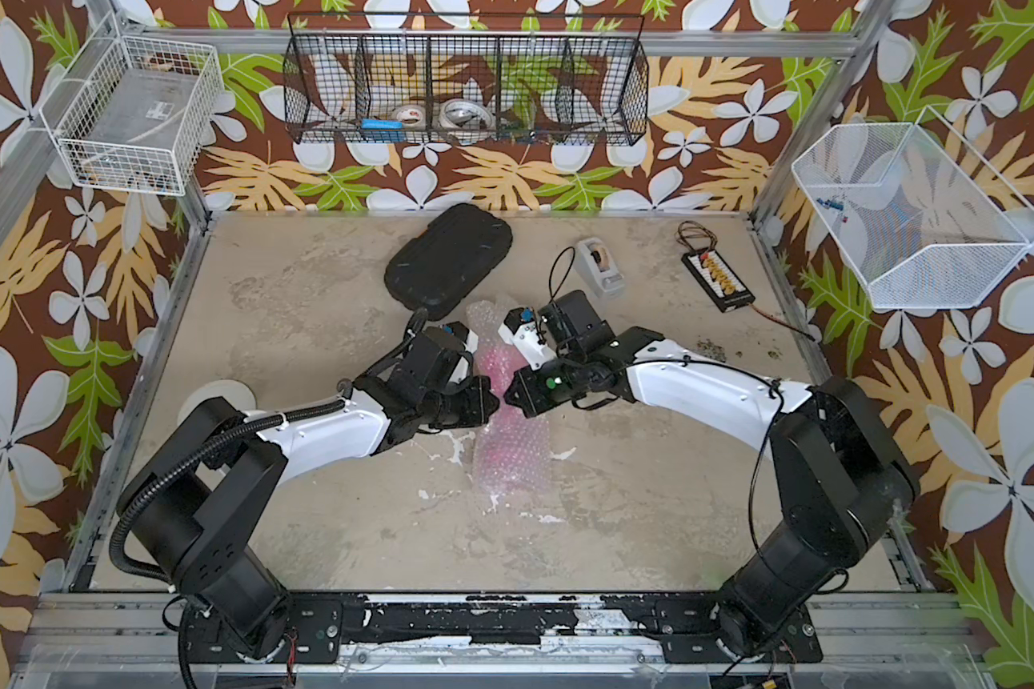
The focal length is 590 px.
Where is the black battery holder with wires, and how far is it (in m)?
(697, 243), 1.152 m
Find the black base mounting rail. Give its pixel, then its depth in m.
(683, 632), 0.754 m
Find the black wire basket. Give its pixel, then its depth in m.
(362, 78), 0.983 m
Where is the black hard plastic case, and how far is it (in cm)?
(435, 265), 110.4 cm
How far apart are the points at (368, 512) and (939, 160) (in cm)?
93.2
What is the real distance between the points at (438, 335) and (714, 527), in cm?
49.7
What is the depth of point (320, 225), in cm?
124.8
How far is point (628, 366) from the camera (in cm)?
63.8
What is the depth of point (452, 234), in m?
1.125
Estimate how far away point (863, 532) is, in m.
0.458
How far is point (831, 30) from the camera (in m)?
0.955
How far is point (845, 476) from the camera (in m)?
0.466
